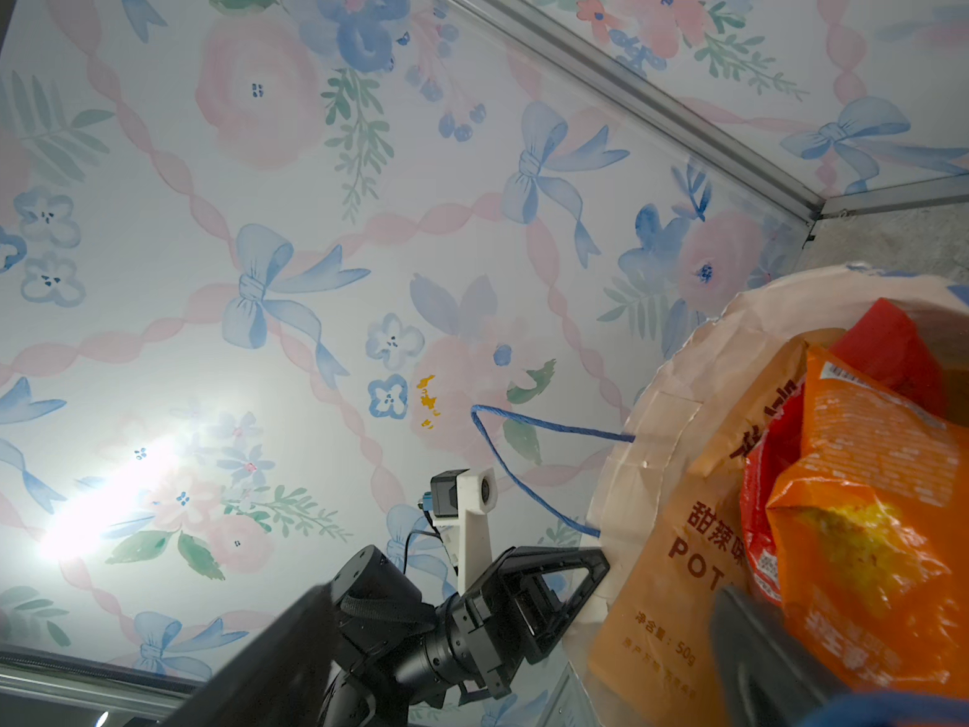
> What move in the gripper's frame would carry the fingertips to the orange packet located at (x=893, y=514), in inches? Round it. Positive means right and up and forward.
[5, -1, 2]
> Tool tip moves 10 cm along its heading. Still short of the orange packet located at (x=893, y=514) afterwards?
no
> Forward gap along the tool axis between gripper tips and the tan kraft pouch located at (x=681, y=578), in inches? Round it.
4
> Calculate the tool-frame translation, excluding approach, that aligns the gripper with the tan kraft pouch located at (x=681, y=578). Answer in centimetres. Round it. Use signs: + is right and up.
[9, -12]
